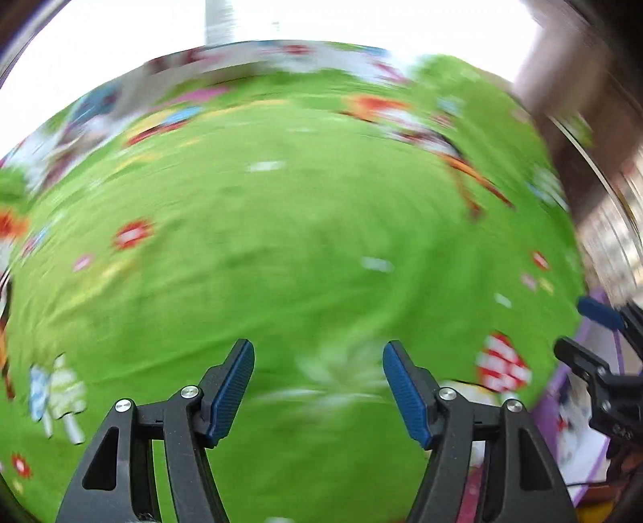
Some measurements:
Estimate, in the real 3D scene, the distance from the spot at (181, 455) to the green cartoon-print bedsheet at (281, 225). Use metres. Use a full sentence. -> The distance of the spot at (181, 455) from the green cartoon-print bedsheet at (281, 225) is about 0.154 meters.
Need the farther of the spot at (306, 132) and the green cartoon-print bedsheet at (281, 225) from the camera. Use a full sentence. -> Of the pair the spot at (306, 132) and the green cartoon-print bedsheet at (281, 225), the one farther out is the spot at (306, 132).
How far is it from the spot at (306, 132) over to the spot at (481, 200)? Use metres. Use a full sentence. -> The real-world distance between the spot at (306, 132) and the spot at (481, 200) is approximately 0.202 meters.
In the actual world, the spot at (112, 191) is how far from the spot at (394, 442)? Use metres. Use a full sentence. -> The estimated distance from the spot at (394, 442) to the spot at (112, 191) is 0.325 meters.
